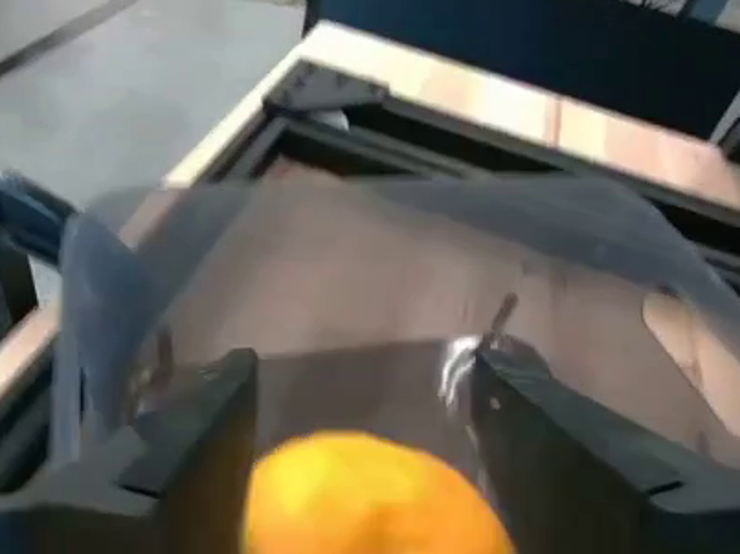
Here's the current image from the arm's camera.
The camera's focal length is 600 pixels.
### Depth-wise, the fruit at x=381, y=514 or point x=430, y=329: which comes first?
The fruit at x=381, y=514.

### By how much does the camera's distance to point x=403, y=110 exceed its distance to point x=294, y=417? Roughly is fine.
13 cm.

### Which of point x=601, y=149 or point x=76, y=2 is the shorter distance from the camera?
Point x=601, y=149.

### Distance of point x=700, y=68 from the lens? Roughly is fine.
107 cm.

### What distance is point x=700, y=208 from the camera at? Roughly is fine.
34 cm.

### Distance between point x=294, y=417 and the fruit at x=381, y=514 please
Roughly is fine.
8 cm.

